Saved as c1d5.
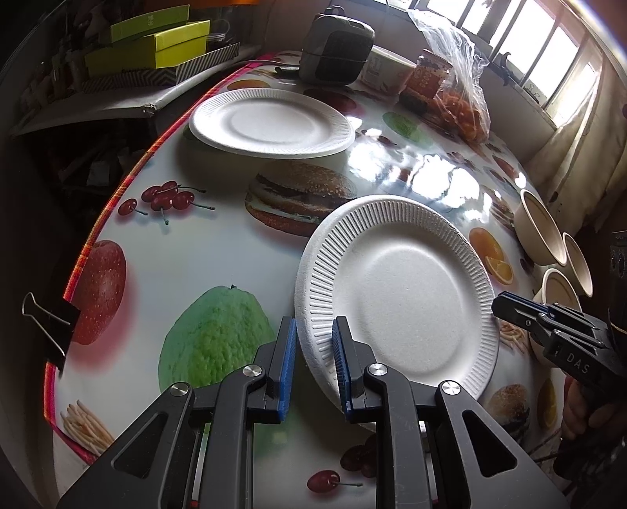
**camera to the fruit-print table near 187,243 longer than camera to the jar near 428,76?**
No.

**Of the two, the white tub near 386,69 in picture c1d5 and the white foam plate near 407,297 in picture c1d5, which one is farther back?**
The farther one is the white tub.

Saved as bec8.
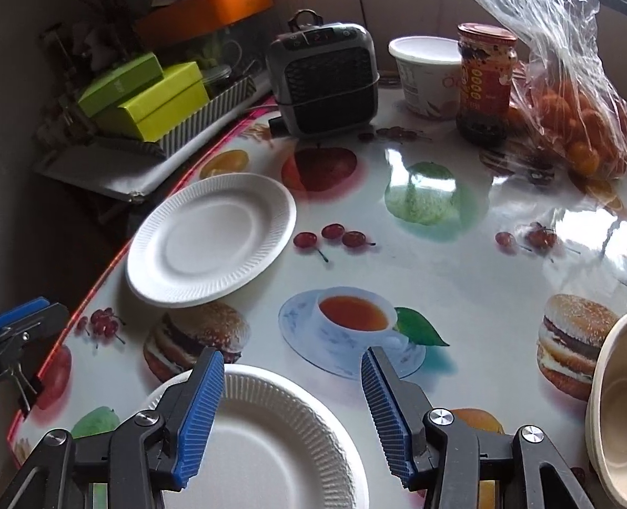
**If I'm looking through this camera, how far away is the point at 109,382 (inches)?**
9.0in, roughly.

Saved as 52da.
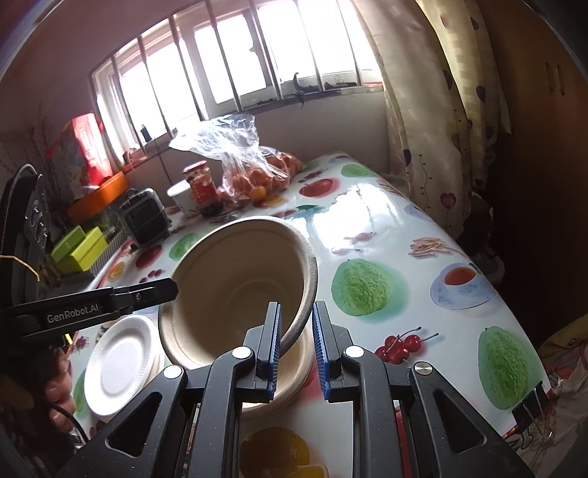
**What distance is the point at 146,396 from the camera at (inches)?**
About 1.9in.

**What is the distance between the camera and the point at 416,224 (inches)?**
Its depth is about 12.2in.

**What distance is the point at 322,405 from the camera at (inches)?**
6.5in.

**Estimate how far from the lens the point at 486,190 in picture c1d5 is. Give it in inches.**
Somewhere near 11.6in.

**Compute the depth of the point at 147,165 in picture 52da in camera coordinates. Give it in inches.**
The depth is 27.9in.

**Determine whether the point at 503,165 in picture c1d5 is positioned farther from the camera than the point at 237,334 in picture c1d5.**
Yes.

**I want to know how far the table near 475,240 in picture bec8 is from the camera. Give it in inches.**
Somewhere near 9.8in.

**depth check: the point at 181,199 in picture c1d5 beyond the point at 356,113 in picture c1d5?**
No.

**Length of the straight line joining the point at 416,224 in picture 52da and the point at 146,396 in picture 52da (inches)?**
About 14.2in apart.

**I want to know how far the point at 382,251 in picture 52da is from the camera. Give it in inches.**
Around 11.5in.

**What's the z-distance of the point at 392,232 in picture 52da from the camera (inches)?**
It's 12.4in away.

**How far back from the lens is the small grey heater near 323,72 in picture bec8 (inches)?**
I'd say 11.9in.

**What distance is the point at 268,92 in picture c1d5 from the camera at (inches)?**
10.0in or so.

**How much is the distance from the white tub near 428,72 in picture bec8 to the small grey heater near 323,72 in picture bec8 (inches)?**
Looks like 5.0in.

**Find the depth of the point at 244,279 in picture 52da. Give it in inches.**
The point at 244,279 in picture 52da sits about 7.6in away.

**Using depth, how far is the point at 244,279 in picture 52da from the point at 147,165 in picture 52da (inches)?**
approx 32.3in

